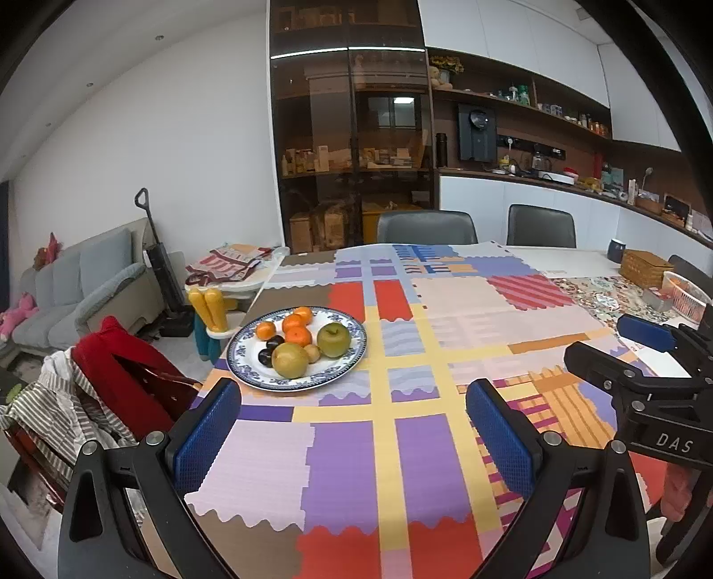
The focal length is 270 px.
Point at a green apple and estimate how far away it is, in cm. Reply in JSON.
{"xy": [333, 340], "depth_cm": 36.3}
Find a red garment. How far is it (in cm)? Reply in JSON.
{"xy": [121, 352], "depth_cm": 36.3}
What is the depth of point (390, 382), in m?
0.34
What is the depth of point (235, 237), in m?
1.72
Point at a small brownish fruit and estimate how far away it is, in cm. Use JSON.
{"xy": [312, 353], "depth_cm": 37.1}
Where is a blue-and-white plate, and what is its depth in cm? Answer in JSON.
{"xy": [348, 356], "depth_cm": 37.4}
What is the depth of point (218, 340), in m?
1.42
